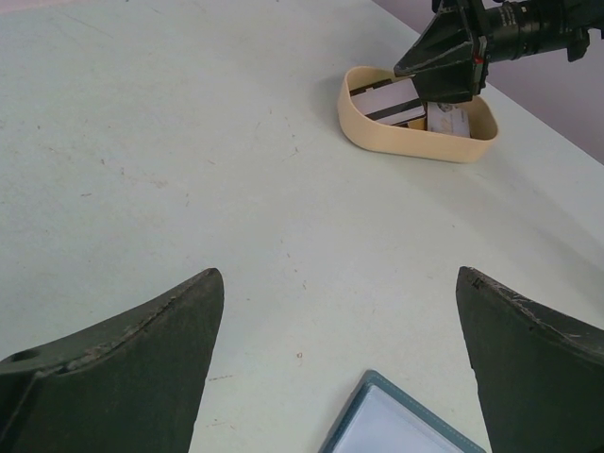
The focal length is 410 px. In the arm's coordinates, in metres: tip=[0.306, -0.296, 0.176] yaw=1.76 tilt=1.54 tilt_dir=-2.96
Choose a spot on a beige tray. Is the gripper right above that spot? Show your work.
Beige tray: pixel (405, 142)
Spot straight below the gripper: (272, 398)
Offset right in the image: about 0.111 m
Offset up in the image: about 0.263 m
Image right, in the arm's axes = (cos(yaw), sin(yaw)) = (cos(1.76), sin(1.76)) = (-0.188, 0.982)
Image up, in the arm's axes = (-sin(yaw), cos(yaw)) = (-0.982, -0.188)
Move = offset right * image right + offset up * image up = 0.111 * (-0.188, 0.982) + 0.263 * (-0.982, -0.188) = (-0.279, 0.060) m
Target = tip + move = (0.306, -0.296) + (-0.279, 0.060) = (0.027, -0.236) m
Length of the move = sqrt((-0.279)^2 + 0.060^2) = 0.285 m
Lined up (within 0.02 m)? 0.285 >= 0.02, so no
